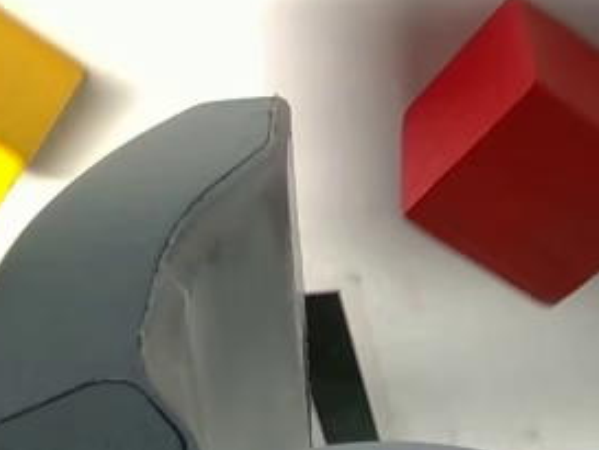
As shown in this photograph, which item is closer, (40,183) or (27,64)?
(27,64)

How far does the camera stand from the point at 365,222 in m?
0.23

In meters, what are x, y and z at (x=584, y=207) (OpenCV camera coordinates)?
(0.055, -0.003, 0.165)

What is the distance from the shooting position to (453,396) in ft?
0.87

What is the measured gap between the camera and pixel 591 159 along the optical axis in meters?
0.16

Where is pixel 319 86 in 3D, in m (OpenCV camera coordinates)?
(0.005, -0.033, 0.201)

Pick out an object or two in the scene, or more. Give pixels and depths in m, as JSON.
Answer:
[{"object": "red cube", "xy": [543, 143], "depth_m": 0.158}]

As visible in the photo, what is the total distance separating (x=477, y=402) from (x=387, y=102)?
11.0 centimetres

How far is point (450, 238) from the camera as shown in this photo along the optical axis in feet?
0.57

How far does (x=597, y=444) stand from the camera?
27.0cm

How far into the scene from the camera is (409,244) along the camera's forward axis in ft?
0.75

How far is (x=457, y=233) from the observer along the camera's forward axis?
0.566 feet

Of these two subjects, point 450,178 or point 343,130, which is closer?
point 450,178

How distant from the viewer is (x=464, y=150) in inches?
6.37

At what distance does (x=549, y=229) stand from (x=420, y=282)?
7.0 cm

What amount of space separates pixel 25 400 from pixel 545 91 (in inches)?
4.29

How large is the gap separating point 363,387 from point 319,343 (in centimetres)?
2.3

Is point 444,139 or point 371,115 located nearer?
point 444,139
